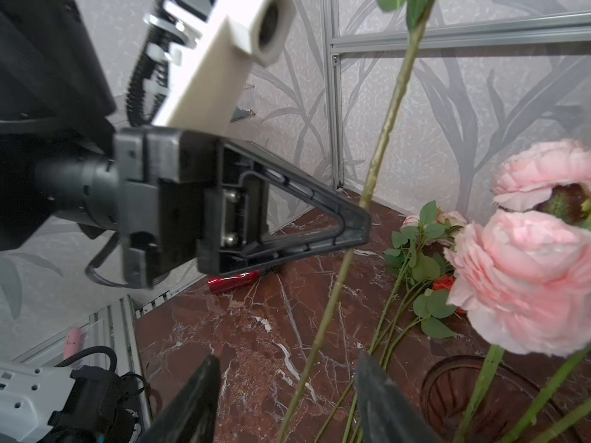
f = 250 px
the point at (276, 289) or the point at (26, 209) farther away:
point at (276, 289)
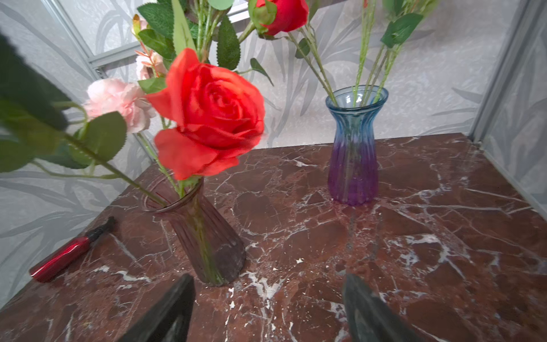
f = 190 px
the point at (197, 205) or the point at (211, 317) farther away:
point at (211, 317)
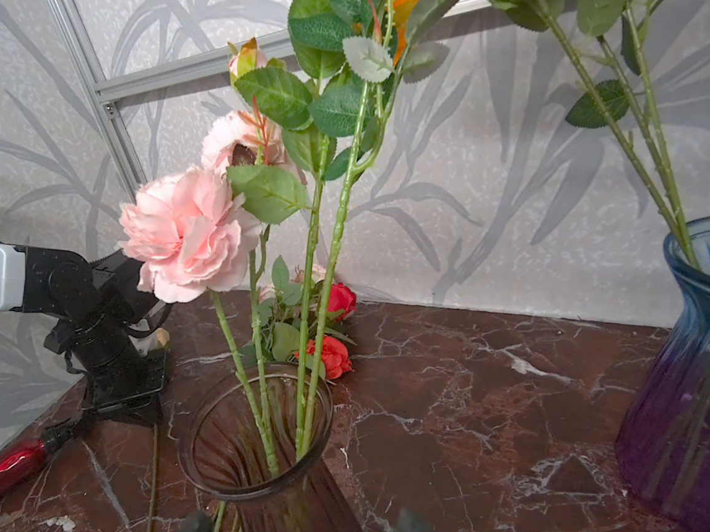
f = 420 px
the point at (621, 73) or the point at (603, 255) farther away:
point at (603, 255)
